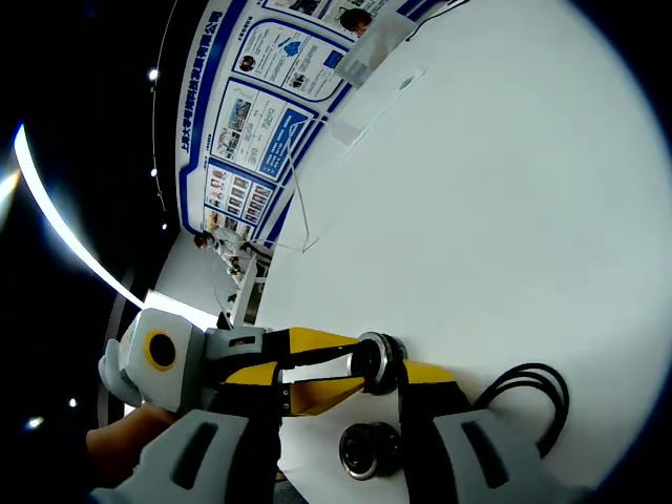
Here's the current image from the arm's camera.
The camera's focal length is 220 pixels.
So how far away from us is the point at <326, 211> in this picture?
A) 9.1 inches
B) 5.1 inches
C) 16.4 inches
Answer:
C
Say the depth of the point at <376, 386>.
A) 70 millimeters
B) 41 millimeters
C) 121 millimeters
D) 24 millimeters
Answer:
C
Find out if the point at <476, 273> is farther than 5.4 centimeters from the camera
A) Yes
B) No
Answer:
A
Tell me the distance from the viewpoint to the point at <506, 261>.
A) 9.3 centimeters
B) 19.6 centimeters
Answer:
A
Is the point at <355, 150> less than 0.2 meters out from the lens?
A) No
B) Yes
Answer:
A
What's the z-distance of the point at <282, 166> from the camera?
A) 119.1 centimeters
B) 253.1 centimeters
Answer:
B
